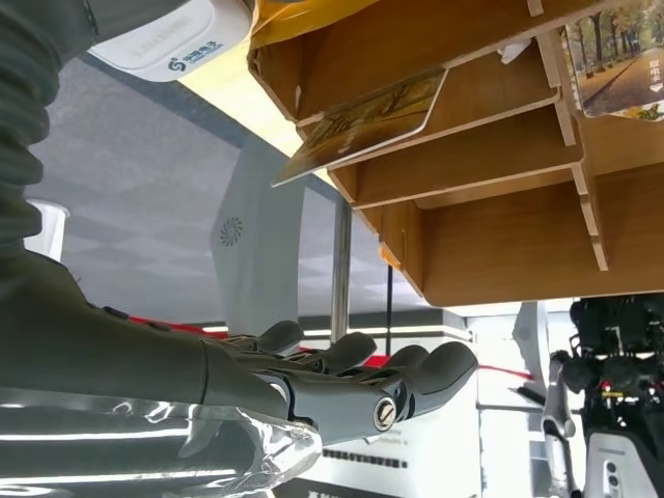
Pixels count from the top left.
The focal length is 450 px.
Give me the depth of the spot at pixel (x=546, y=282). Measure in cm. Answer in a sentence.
In camera coordinates, the spot at pixel (x=546, y=282) has a depth of 23 centimetres.
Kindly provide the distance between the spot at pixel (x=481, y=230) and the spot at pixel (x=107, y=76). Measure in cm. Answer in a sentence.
The segment joining the spot at pixel (x=481, y=230) and the spot at pixel (x=107, y=76) has a length of 189 centimetres.
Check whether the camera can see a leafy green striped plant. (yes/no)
no
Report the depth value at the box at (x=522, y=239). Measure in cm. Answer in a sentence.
The box at (x=522, y=239) sits 24 centimetres from the camera.
